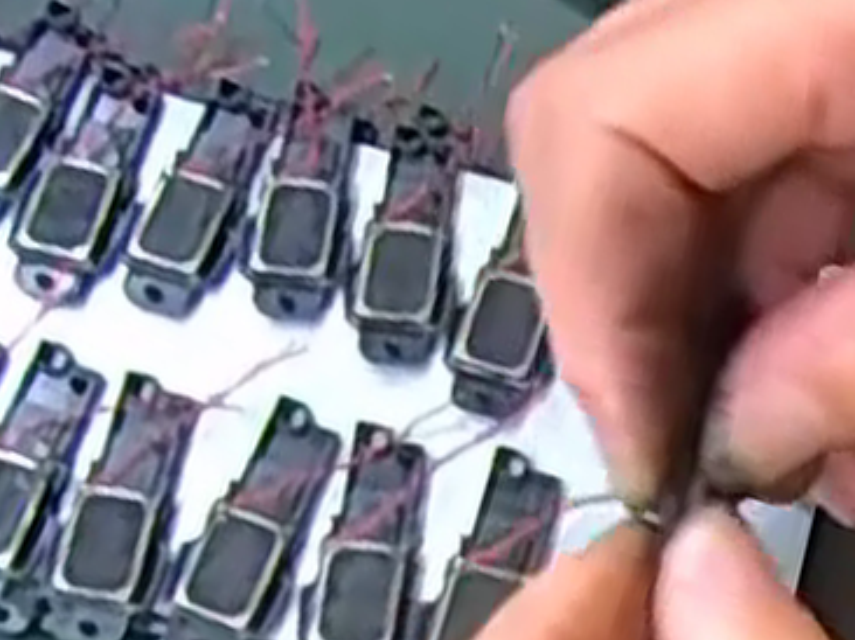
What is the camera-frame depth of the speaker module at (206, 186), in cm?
29.2
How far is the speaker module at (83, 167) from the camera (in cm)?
29.4
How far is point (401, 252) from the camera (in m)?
0.289
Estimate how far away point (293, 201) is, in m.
0.289
